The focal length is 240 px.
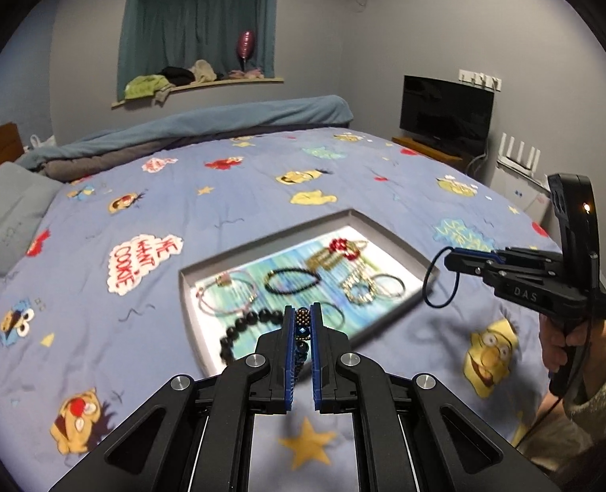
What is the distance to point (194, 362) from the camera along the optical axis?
0.223 metres

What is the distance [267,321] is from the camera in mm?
268

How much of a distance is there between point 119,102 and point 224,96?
980 millimetres

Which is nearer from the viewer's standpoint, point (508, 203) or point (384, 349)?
point (384, 349)

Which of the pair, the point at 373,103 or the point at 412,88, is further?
the point at 373,103

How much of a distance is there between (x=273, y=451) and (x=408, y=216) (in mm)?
458

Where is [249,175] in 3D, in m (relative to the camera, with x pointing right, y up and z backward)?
(-0.147, 0.194, -0.637)

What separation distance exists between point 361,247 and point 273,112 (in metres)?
1.014

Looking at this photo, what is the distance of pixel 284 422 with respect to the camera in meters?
0.175

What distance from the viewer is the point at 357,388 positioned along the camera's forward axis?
6.6cm

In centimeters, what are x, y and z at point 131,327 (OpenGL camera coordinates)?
(-22.1, -10.3, -24.4)

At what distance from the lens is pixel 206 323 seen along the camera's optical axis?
265 millimetres

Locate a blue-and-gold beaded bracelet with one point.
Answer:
(303, 330)

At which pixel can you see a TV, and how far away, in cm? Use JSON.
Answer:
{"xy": [446, 108], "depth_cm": 120.1}

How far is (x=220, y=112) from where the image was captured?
101.6 centimetres

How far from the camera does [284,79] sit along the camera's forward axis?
6.550ft

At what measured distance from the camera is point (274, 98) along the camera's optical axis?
207.3cm

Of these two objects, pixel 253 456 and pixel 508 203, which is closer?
pixel 253 456

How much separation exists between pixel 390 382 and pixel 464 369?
0.223m

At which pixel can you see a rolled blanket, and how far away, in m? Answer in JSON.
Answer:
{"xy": [209, 122], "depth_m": 0.990}
